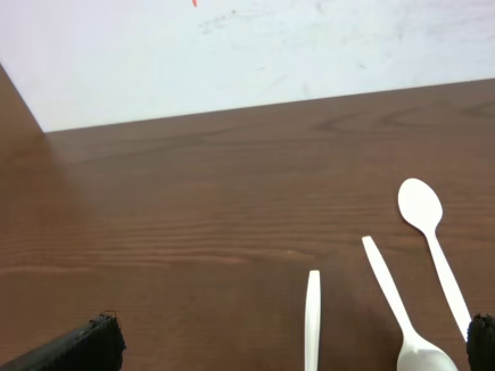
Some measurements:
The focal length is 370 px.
If an object sitting exactly at the photo's centre swapped places with the white handle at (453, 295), which way would that object move, right or left? Answer: right
If x were measured leftward from the right edge, which of the white handle and the image centre would have the higher x, the object or the centre? Answer: the centre
